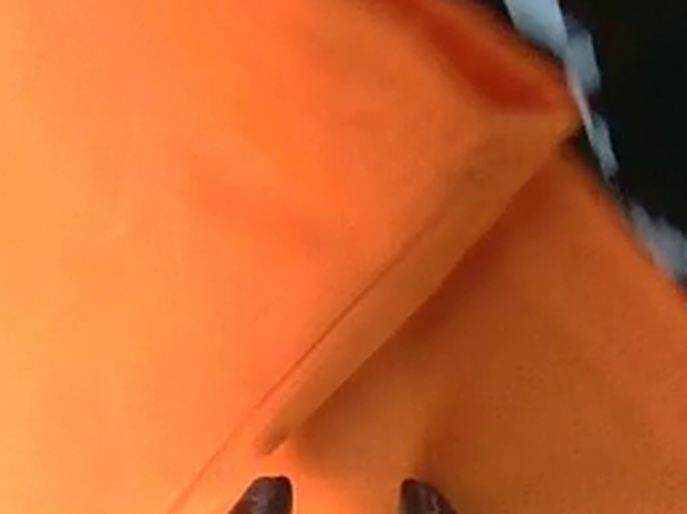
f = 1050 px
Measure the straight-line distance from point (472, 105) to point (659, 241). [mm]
26 millimeters
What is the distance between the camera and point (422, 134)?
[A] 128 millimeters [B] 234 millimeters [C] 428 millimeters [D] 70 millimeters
A
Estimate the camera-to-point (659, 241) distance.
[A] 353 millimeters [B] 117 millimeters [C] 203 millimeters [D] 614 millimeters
B
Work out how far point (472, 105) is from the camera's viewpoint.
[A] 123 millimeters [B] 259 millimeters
A
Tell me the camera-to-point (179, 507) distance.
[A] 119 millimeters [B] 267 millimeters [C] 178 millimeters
C
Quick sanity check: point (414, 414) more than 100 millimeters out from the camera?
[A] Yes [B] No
A
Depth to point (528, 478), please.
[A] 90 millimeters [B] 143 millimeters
B
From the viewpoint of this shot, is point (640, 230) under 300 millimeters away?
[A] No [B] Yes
B
